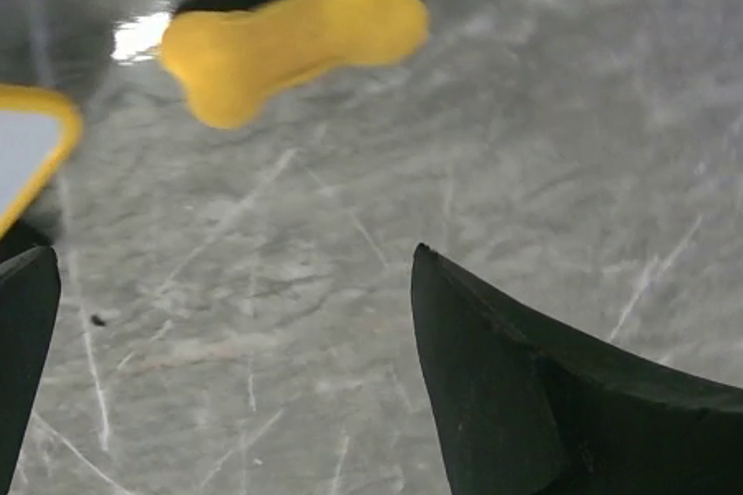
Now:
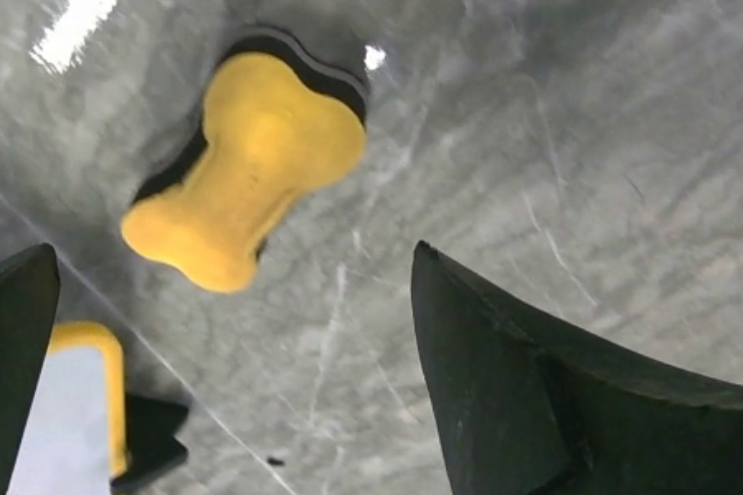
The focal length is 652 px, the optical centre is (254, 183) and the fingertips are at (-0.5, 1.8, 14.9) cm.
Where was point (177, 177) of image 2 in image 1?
[245, 6]
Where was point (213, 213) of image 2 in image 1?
[257, 50]
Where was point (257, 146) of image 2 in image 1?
[335, 9]
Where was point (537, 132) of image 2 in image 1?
[495, 100]
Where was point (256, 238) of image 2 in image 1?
[274, 89]
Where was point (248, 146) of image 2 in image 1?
[328, 5]
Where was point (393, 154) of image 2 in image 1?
[396, 72]
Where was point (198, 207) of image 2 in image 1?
[249, 38]
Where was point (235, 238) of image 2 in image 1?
[259, 80]
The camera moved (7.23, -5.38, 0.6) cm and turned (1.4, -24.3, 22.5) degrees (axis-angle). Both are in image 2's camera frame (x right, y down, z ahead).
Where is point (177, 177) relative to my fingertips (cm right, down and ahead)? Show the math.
Match in image 1: (245, 6)
Lens distortion: small
Without the rotation = (245, 6) rotated by (-1.4, 24.3, -22.5) degrees = (457, -26)
Shift in x = 457 - 177 = 280 px
Pixels from centre = 457 - 254 = 203 px
Depth = (focal length · move right - pixels from centre · move ahead) / shift = (652 · 7.23 - 203 · 0.6) / 280 = (4713.96 - 121.8) / 280 = 4592.16 / 280 = 16.4 cm
Right of the camera = (x - centre x) · depth / focal length = (177 - 254) · 16.4 / 652 = -1.9 cm
Down from the camera = (y - centre y) · depth / focal length = (177 - 183) · 16.4 / 652 = -0.2 cm
From the fingertips = (right, down, depth) - fingertips = (-1.9, -0.2, 16.4) - (-0.5, 1.8, 14.9) = (-1.4, -2.0, 1.5) cm
If I closed now, would that point be between the fingertips? no
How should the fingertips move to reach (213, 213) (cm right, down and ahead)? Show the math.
Match in image 1: (257, 50)
Lens distortion: small
Without the rotation = (257, 50) rotated by (-1.4, 24.3, -22.5) degrees = (488, 9)
Shift in x = 488 - 213 = 275 px
Pixels from centre = 488 - 254 = 234 px
Depth = (focal length · move right - pixels from centre · move ahead) / shift = (652 · 7.23 - 234 · 0.6) / 275 = (4713.96 - 140.4) / 275 = 4573.56 / 275 = 16.6 cm
Right of the camera = (x - centre x) · depth / focal length = (213 - 254) · 16.6 / 652 = -1.0 cm
Down from the camera = (y - centre y) · depth / focal length = (213 - 183) · 16.6 / 652 = 0.8 cm
From the fingertips = (right, down, depth) - fingertips = (-1.0, 0.8, 16.6) - (-0.5, 1.8, 14.9) = (-0.5, -1.0, 1.7) cm
If I closed now, would that point be between the fingertips? no
